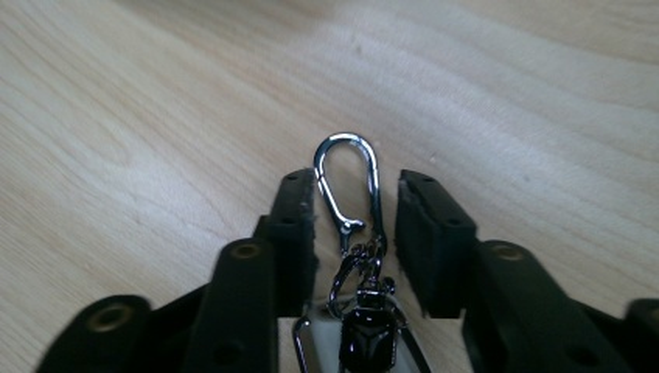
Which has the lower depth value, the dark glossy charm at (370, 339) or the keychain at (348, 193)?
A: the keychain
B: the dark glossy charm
B: the dark glossy charm
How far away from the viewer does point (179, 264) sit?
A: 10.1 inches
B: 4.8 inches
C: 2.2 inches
B: 4.8 inches
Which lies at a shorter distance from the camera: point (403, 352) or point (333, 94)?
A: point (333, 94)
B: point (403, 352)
B: point (403, 352)
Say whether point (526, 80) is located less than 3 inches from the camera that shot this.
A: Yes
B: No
B: No
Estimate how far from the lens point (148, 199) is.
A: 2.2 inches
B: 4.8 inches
B: 4.8 inches
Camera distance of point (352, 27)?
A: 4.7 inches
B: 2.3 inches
A: 4.7 inches
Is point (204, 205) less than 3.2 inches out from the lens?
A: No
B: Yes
A: No
